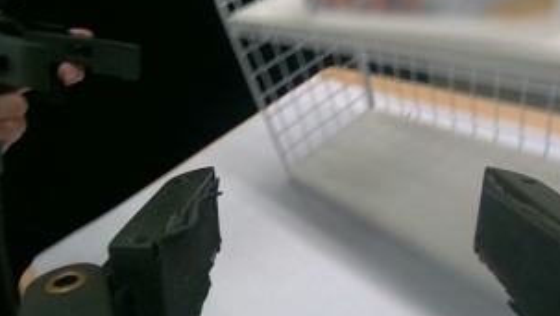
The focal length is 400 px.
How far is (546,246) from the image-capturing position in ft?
0.227

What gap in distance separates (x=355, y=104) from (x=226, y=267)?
0.940 ft

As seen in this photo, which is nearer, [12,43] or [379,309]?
[12,43]

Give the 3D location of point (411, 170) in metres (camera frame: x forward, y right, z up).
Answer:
(0.423, 0.142, -0.014)

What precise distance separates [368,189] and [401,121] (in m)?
0.123

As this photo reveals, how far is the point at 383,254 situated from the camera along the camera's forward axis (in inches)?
14.10

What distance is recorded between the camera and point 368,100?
21.22 inches

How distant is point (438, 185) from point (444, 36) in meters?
0.211

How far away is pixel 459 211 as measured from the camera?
0.361 meters

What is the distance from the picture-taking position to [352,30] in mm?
267

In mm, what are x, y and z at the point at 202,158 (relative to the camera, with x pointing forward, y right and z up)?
(587, -109, 0)

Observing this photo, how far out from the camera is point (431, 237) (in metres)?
0.349

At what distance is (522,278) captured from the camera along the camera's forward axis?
76mm

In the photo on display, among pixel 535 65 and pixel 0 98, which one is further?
pixel 0 98

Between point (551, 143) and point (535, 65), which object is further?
point (551, 143)

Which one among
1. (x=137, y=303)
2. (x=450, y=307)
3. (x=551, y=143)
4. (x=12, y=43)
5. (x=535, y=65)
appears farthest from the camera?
(x=551, y=143)

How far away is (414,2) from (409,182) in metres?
0.221

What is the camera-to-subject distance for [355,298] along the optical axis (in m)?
0.333

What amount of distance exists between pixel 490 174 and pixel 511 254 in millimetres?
19

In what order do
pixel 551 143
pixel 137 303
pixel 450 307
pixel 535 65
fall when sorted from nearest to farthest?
pixel 137 303 < pixel 535 65 < pixel 450 307 < pixel 551 143

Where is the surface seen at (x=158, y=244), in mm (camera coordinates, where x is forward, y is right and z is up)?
(69, -20, -15)

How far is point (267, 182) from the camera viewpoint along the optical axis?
19.53 inches

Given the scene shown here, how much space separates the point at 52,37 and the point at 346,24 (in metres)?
0.201
